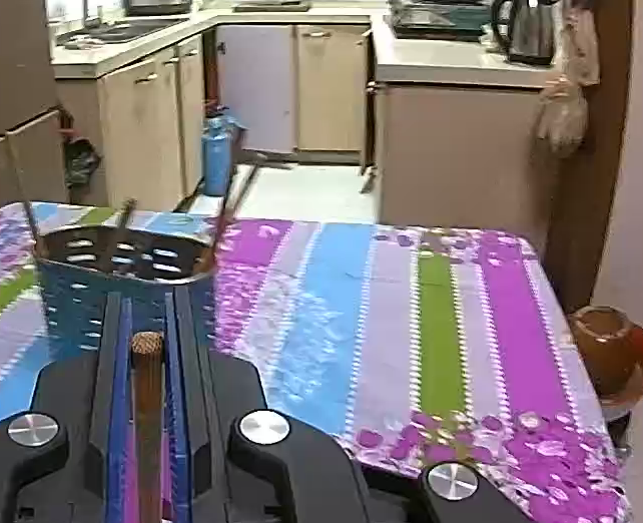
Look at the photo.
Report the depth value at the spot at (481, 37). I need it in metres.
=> approximately 1.935 metres
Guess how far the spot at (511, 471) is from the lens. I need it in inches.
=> approximately 17.2 inches
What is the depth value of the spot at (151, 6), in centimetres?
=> approximately 284.8 centimetres
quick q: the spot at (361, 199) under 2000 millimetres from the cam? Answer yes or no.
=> no
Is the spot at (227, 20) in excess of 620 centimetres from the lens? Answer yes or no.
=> no
